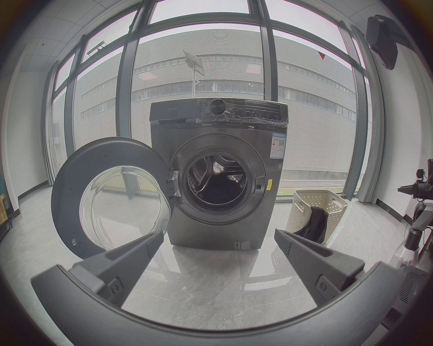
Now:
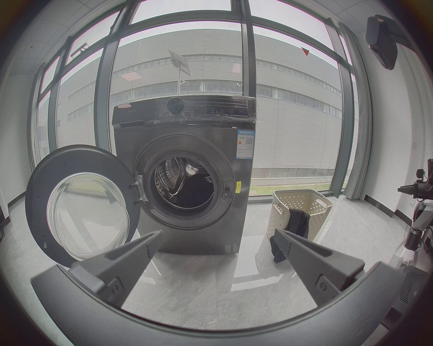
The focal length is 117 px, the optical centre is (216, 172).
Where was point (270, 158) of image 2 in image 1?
[288, 159]
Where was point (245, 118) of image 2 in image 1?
[279, 122]
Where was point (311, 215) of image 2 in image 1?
[329, 214]
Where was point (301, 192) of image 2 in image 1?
[319, 192]
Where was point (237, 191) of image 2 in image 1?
[267, 188]
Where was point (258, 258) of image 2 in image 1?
[278, 253]
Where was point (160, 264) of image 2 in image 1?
[185, 259]
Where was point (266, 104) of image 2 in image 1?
hidden
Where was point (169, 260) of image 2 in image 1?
[194, 255]
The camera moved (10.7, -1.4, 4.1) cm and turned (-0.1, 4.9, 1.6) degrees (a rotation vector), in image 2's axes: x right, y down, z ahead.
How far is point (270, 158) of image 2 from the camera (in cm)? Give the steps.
Same point in image 1: (288, 159)
Lens distortion: too large to triangulate
Depth by eye ≈ 112.9 cm
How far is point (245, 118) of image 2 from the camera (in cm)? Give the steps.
Same point in image 1: (279, 122)
Lens distortion: too large to triangulate
Depth by eye ≈ 39.3 cm
